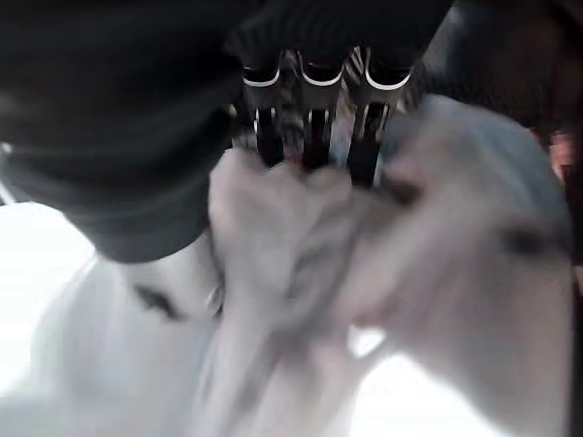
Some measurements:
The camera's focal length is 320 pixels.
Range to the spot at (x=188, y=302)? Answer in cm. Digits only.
10.4
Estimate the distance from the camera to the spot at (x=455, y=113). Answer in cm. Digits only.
13.7
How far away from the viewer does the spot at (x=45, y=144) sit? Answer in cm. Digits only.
5.3
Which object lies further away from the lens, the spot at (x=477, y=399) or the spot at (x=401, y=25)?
spot at (x=477, y=399)
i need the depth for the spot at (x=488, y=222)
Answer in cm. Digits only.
12.1
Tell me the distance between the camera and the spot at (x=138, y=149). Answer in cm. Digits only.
6.0
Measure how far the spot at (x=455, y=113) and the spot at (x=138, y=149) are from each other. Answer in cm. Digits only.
12.6
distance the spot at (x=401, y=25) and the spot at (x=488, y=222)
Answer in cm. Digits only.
8.1
